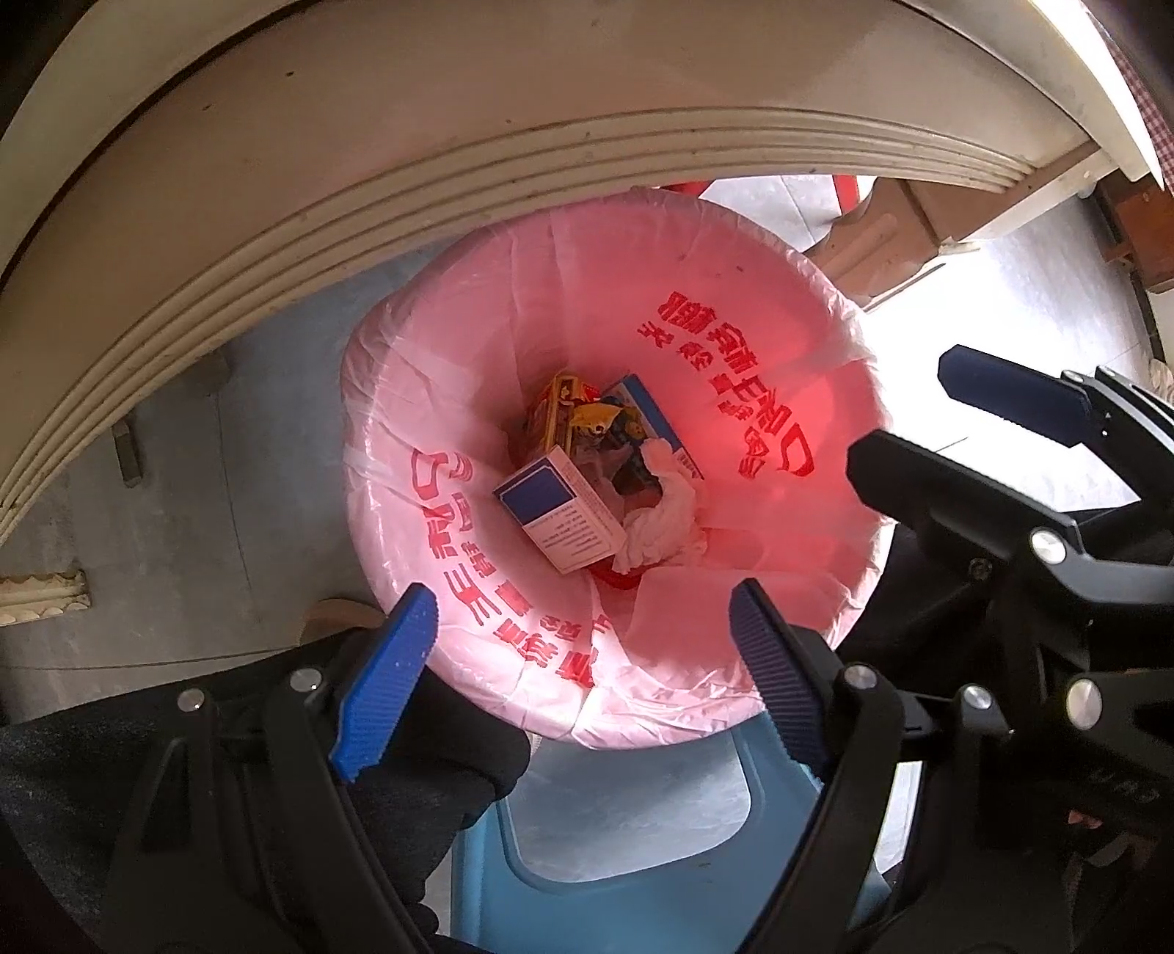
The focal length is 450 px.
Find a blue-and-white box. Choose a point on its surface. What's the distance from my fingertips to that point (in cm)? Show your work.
Where the fingertips would meet: pixel (586, 590), depth ≈ 13.1 cm
Blue-and-white box: pixel (562, 518), depth ≈ 31.9 cm
Forward = object depth - fingertip depth = 31.9 - 13.1 = 18.8 cm
Right of the fingertips ≈ -1.8 cm
Down from the fingertips ≈ -0.2 cm
Total distance = sqrt(forward^2 + right^2 + down^2) = sqrt(18.8^2 + (-1.8)^2 + (-0.2)^2) = 18.9 cm
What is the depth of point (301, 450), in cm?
42.7
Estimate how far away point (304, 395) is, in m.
0.430
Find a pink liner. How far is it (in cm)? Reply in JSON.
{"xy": [456, 412], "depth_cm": 25.4}
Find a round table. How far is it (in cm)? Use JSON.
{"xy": [441, 147], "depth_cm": 6.8}
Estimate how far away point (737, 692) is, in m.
0.181
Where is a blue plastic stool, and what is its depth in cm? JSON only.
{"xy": [632, 845], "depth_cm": 42.7}
